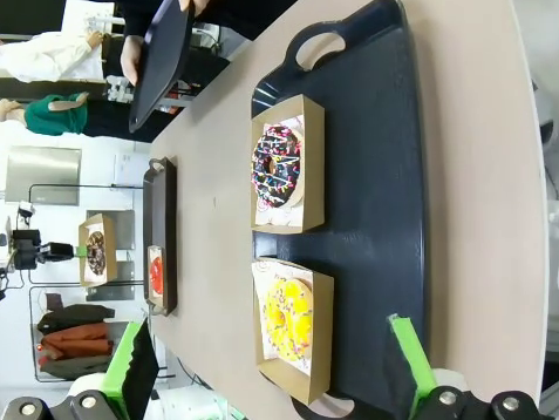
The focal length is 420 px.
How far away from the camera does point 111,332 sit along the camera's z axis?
12.836 feet

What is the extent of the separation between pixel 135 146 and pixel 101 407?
466.0cm

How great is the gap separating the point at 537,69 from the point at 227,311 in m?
1.049

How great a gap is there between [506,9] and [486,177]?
128mm

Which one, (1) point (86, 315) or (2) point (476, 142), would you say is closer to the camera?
(2) point (476, 142)

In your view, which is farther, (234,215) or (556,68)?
(556,68)

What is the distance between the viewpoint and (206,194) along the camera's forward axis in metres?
0.799

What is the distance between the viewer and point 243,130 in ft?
2.163

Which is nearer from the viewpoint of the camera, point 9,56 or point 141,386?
point 141,386

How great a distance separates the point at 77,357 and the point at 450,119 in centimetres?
393.3

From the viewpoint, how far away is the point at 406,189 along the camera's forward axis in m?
0.350

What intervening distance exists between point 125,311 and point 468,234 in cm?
430.3

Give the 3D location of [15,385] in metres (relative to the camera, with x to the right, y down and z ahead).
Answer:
(-2.574, 1.732, 3.376)

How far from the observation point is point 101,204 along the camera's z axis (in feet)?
13.696

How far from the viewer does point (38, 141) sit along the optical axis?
12.755ft

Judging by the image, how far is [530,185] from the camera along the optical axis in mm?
253

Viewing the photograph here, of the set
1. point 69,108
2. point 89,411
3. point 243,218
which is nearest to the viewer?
point 89,411

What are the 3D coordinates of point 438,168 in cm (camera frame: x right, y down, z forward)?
(12.8, -3.3, 32.5)

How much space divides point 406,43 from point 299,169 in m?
0.174

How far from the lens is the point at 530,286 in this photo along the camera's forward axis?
0.820 ft

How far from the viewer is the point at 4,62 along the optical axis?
80.82 inches

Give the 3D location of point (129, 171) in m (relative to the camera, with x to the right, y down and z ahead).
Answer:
(-1.600, -0.410, 4.355)

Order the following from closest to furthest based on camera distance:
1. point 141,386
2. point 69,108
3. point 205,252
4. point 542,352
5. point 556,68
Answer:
point 141,386 → point 542,352 → point 205,252 → point 556,68 → point 69,108
